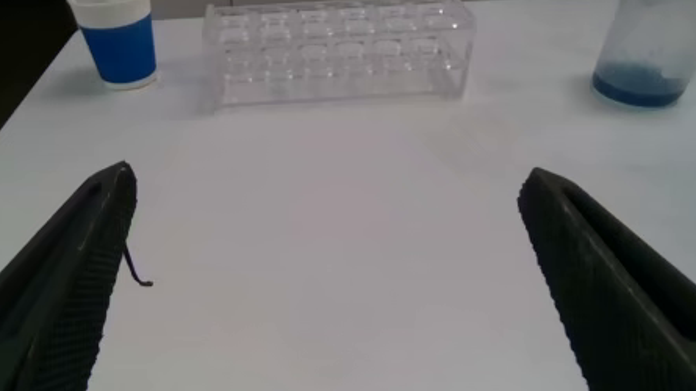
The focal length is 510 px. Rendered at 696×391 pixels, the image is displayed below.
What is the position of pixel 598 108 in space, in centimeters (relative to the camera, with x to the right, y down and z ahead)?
(21.9, -7.7, 48.1)

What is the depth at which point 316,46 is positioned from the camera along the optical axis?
0.450 m

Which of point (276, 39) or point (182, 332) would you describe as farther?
point (276, 39)

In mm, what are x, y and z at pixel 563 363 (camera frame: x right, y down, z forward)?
(113, 89, 283)

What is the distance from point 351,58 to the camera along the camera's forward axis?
18.18 inches

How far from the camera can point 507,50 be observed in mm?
567

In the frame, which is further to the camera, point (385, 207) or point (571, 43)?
point (571, 43)

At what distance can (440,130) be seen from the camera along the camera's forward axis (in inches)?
17.56

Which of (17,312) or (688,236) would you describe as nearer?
(17,312)

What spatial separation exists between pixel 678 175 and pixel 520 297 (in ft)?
0.614

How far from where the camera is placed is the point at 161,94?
19.11 inches

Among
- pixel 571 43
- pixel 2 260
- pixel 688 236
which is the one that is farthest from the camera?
pixel 571 43

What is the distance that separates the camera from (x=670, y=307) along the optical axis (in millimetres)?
88

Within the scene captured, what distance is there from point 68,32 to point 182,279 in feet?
8.542

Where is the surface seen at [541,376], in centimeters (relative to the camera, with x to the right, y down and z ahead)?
(9.9, 9.4, 27.6)

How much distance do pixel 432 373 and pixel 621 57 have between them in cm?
34.5

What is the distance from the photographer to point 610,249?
0.322ft

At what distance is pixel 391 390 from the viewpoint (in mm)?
265

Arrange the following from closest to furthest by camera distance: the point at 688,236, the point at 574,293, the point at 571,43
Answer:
the point at 574,293 → the point at 688,236 → the point at 571,43

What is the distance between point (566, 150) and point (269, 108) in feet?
0.830

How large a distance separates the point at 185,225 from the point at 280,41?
0.192 metres

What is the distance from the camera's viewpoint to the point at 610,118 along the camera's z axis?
0.467 metres

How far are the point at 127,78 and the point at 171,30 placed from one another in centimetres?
14.9
